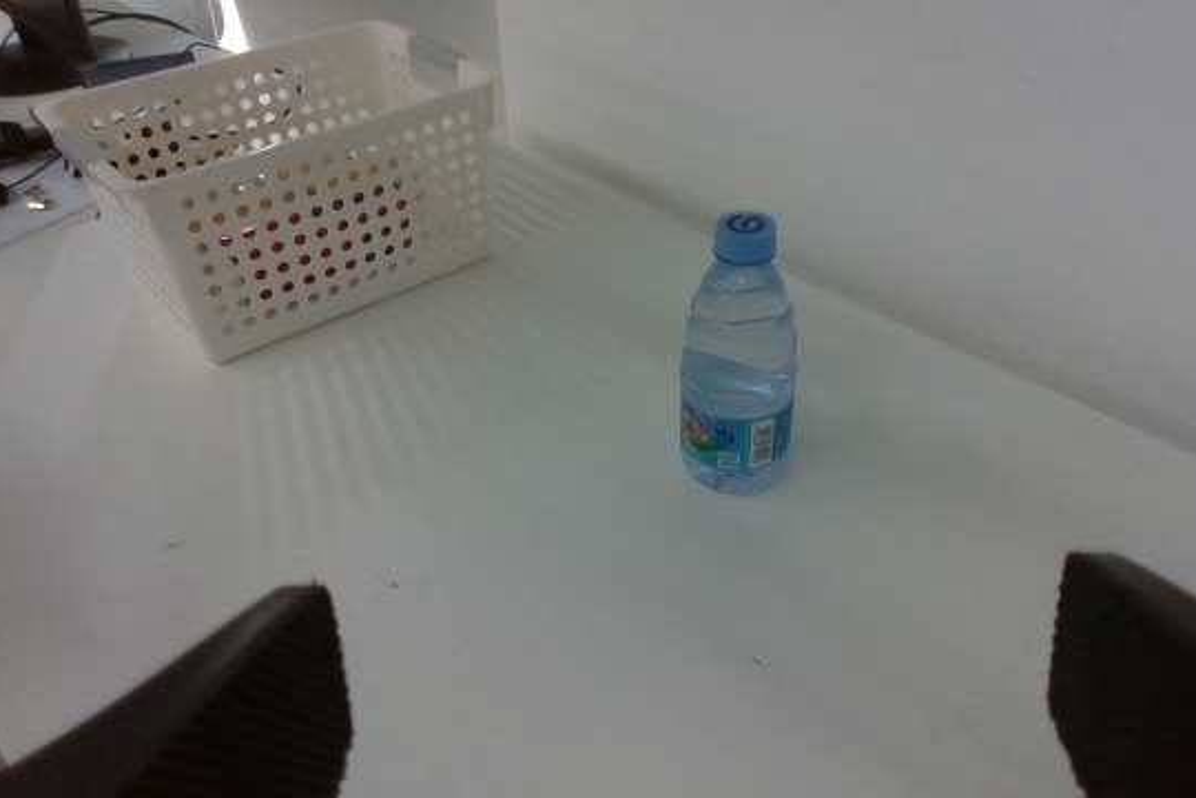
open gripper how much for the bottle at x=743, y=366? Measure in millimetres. It's about 61mm across.
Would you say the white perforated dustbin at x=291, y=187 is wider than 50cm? No.
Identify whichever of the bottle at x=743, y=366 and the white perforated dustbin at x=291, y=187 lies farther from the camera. I'd go with the white perforated dustbin.
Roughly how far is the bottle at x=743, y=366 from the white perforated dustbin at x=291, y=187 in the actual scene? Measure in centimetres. That's roughly 34cm.
